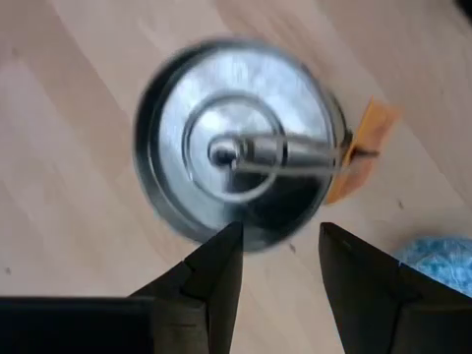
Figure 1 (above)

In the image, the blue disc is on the right.
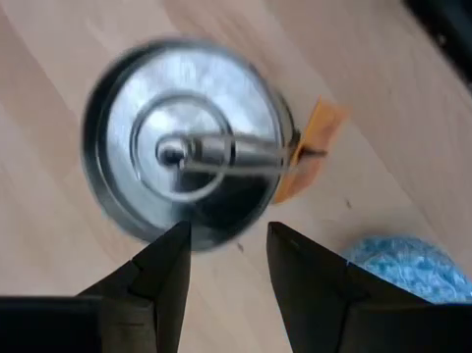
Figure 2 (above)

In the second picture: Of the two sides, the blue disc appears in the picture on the right.
